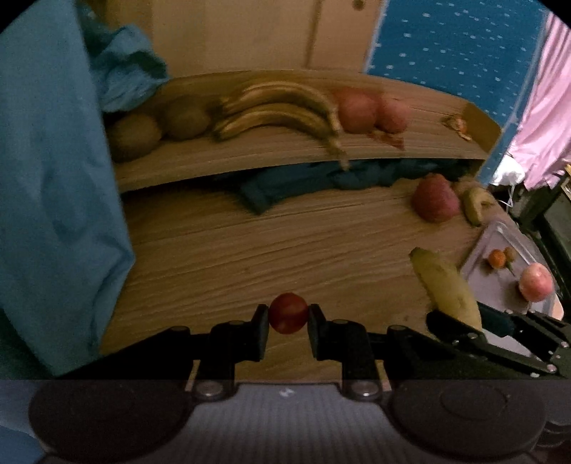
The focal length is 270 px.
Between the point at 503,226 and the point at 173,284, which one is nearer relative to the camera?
the point at 173,284

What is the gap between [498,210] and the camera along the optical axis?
414mm

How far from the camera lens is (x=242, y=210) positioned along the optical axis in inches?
12.48

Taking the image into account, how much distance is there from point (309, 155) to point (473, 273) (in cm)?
27.9

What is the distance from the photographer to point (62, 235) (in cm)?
17.9

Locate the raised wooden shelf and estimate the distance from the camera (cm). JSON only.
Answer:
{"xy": [250, 156], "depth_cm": 27.6}

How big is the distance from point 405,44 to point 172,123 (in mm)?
364

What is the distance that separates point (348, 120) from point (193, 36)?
22.7cm

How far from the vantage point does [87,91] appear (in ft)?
0.486

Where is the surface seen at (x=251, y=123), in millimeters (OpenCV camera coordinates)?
(-43, -147, 289)

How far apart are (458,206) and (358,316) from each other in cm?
23.2

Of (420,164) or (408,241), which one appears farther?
(420,164)

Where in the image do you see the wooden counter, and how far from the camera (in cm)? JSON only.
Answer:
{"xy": [228, 256], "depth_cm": 27.7}

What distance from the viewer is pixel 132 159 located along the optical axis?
246 mm

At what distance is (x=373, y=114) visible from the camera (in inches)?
12.32

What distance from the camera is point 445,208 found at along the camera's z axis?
319mm

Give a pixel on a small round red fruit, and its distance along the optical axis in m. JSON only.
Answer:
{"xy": [287, 312], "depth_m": 0.151}

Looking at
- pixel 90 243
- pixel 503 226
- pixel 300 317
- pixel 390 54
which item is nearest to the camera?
pixel 300 317

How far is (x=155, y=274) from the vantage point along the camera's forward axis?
9.90 inches

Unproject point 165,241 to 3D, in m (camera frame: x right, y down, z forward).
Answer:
(-0.137, -0.006, 0.276)
